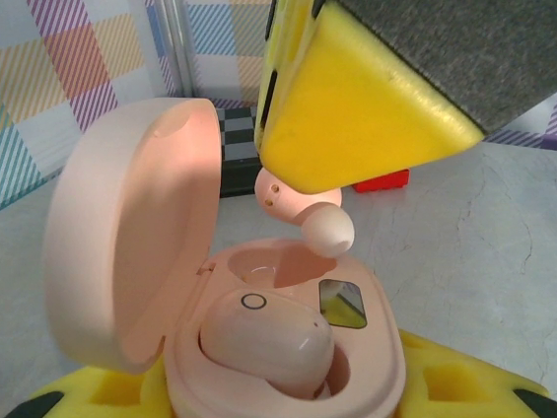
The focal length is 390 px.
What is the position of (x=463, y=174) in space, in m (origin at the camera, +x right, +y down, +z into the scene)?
(0.232, -0.044, 0.480)

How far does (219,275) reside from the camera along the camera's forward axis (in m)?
0.081

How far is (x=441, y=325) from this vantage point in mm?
306

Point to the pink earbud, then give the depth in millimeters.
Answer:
(323,227), 89 millimeters

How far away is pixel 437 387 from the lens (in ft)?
0.222

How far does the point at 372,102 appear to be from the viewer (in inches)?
2.38

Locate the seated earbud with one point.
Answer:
[264, 345]

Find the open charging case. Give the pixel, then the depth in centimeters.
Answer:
(373,382), 5.6 centimeters

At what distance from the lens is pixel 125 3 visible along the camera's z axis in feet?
2.083

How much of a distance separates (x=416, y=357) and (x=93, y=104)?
660 mm

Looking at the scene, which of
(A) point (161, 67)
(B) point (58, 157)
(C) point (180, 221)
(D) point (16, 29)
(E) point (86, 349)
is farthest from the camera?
(A) point (161, 67)

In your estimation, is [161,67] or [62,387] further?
[161,67]

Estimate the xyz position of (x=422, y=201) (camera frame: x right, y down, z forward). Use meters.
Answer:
(0.165, -0.009, 0.440)

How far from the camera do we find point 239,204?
46.0cm

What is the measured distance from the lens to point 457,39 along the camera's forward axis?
2.17 inches

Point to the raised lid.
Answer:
(132, 234)

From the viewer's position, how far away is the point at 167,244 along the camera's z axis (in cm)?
8.3

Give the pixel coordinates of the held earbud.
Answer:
(309, 214)

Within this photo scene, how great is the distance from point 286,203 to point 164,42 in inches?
29.24

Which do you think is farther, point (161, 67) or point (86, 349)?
point (161, 67)

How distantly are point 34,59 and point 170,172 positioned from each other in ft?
1.856

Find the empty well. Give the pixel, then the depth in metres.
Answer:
(260,263), 0.093 metres

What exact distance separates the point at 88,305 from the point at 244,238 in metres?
0.365
